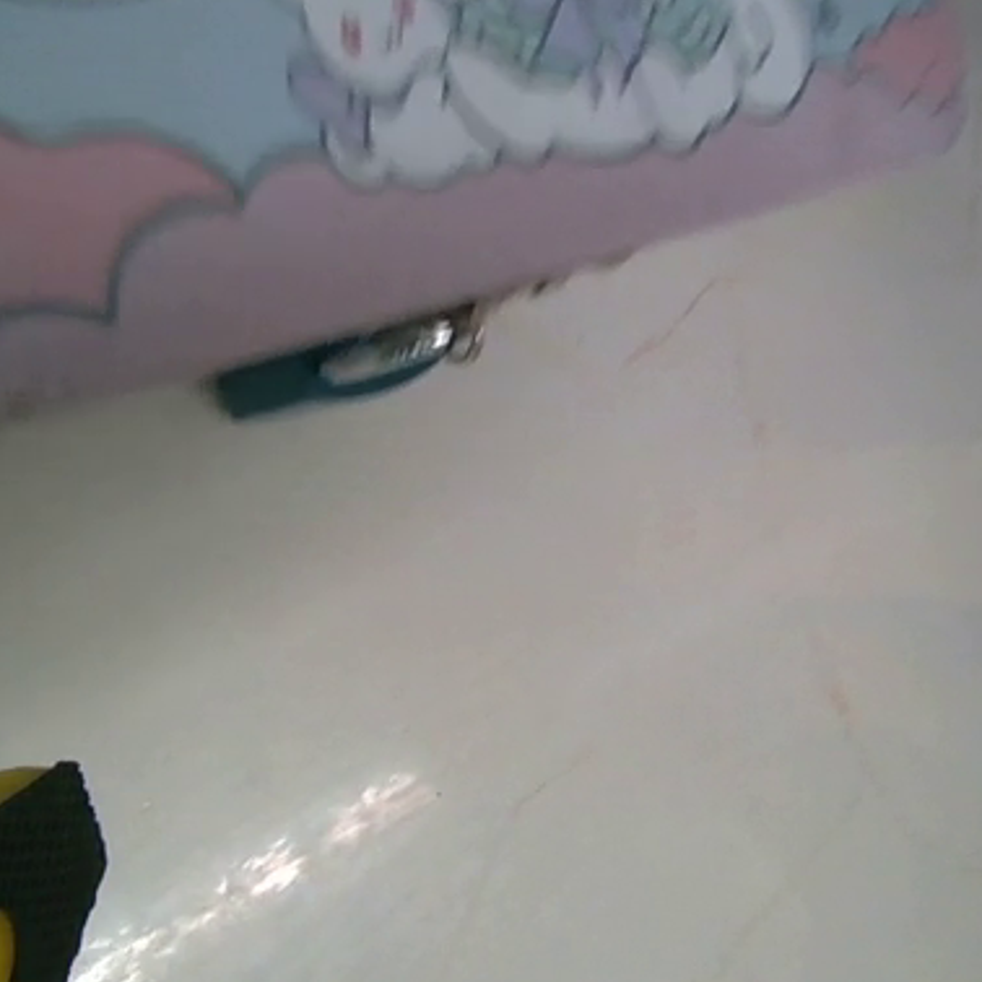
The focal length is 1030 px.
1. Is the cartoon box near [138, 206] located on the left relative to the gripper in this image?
yes
